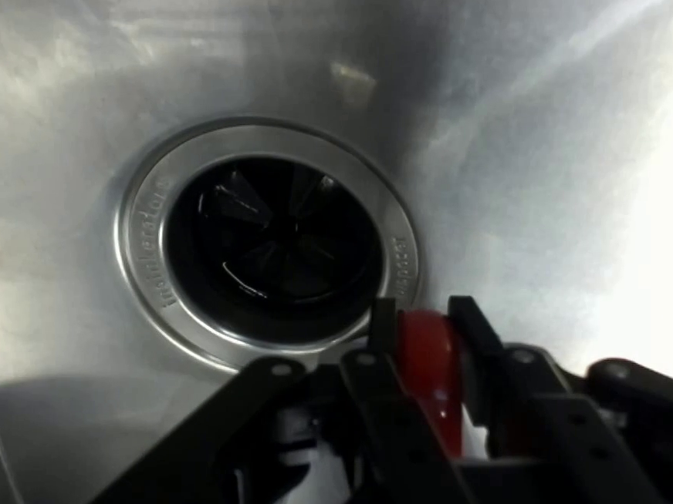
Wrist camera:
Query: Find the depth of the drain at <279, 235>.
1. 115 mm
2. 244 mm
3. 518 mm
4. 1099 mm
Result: 2. 244 mm
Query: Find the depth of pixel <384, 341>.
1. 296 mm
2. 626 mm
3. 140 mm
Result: 3. 140 mm
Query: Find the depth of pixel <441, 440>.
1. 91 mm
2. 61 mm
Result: 1. 91 mm
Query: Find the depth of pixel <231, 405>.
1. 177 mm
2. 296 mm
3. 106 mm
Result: 3. 106 mm
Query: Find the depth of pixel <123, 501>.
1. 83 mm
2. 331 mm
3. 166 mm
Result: 1. 83 mm
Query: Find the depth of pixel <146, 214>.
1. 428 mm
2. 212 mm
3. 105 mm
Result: 2. 212 mm
